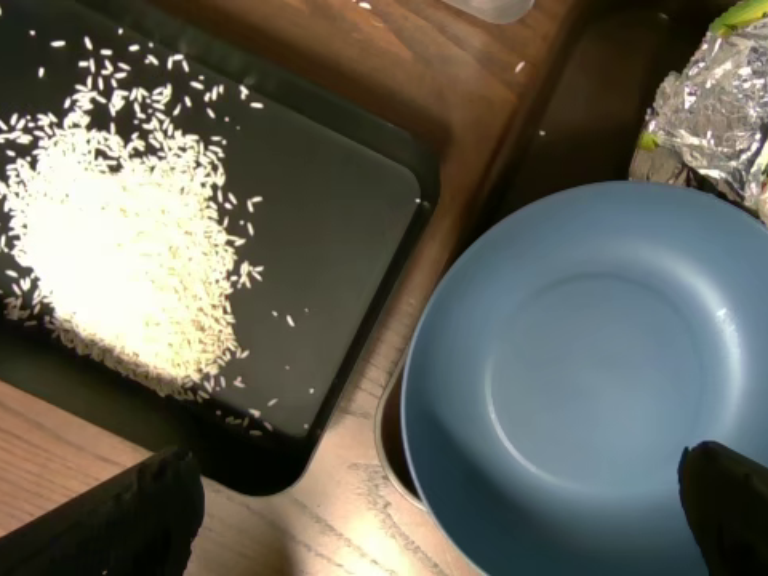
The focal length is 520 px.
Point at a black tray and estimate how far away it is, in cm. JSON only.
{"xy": [340, 170], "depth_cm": 27.1}
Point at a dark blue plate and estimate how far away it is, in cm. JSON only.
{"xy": [628, 338], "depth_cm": 27.7}
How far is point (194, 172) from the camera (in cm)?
27.1
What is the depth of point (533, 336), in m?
0.276
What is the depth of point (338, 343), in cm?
27.8
